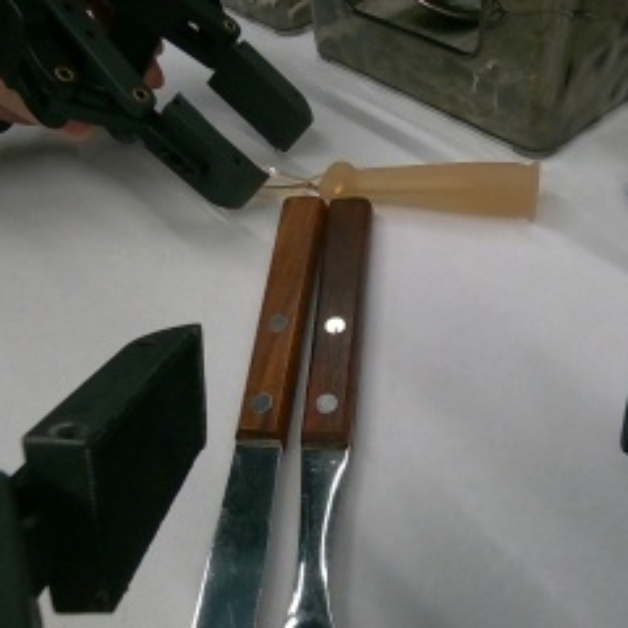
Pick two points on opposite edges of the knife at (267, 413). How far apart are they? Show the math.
Real size ~ 1.3 cm
Endpoints: (241, 409), (290, 418)
Size in the image = sqrt((290 - 241)**2 + (418 - 409)**2) = 50 px
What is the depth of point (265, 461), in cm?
14.6
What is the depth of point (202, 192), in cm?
20.1
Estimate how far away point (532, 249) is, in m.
0.195
